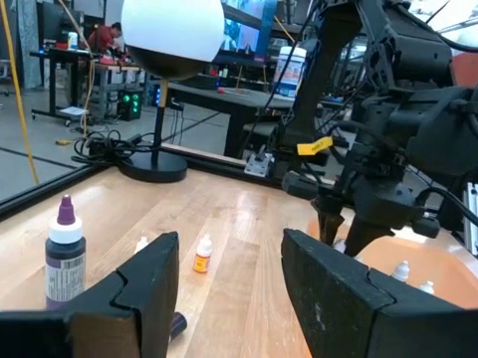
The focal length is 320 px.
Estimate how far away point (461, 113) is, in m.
0.273
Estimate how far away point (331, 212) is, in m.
0.382
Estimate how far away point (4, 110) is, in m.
4.747
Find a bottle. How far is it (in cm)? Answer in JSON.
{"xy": [66, 245], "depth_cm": 27.6}
